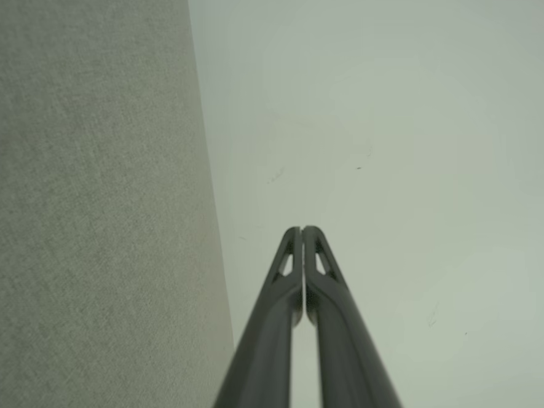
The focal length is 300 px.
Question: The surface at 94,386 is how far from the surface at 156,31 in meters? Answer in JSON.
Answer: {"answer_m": 0.263}

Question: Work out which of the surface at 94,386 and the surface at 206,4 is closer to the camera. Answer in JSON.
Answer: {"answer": "surface at 94,386"}

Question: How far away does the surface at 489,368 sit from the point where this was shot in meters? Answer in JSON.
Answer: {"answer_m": 0.845}

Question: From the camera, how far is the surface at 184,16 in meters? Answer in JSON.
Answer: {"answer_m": 0.328}

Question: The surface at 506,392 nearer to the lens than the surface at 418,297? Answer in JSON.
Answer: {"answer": false}

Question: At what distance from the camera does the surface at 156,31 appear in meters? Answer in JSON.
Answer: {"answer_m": 0.255}

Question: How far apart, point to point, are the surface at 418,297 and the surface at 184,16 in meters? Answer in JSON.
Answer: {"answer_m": 0.764}

